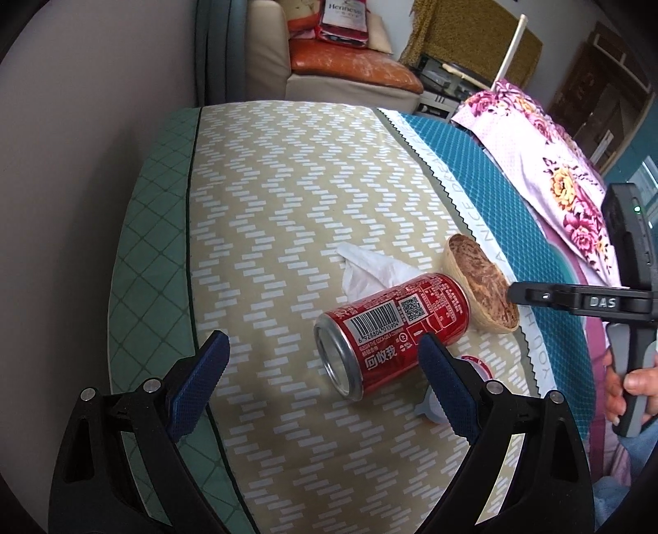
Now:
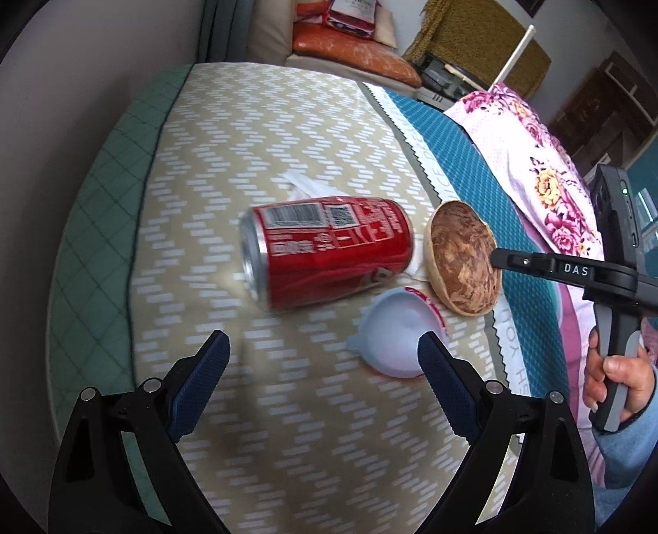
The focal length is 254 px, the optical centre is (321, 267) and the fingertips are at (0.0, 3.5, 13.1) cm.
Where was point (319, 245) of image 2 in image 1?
[400, 346]
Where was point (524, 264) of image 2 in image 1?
[545, 299]
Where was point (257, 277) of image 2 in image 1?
[343, 377]
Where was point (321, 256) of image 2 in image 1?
[402, 356]
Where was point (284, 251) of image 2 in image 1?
[375, 363]
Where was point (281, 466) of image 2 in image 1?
[364, 510]
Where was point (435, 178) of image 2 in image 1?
[467, 213]
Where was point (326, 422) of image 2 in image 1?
[399, 470]
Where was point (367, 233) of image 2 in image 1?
[435, 322]
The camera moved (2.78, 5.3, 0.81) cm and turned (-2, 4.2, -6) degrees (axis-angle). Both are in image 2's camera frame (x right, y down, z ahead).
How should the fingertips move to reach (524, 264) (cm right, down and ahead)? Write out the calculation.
Match in image 1: (545, 299)
Lens distortion: too large to triangulate
Estimated depth ≈ 17.3 cm
Right of the camera ≈ 18.2 cm
Down from the camera ≈ -0.3 cm
Offset = (right, down, depth) - fingertips = (18.2, -0.3, 17.3) - (0.0, 3.5, 13.1) = (18.2, -3.8, 4.2) cm
Between the fingers? no
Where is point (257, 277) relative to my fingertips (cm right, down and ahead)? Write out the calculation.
Match in image 1: (343, 377)
Lens distortion: too large to triangulate
Estimated depth ≈ 11.5 cm
Right of the camera = (x - centre x) · depth / focal length = (257 - 321) · 11.5 / 254 = -2.9 cm
Down from the camera = (y - centre y) · depth / focal length = (277 - 267) · 11.5 / 254 = 0.5 cm
Offset = (right, down, depth) - fingertips = (-2.9, 0.5, 11.5) - (0.0, 3.5, 13.1) = (-2.9, -3.0, -1.6) cm
Between the fingers? no
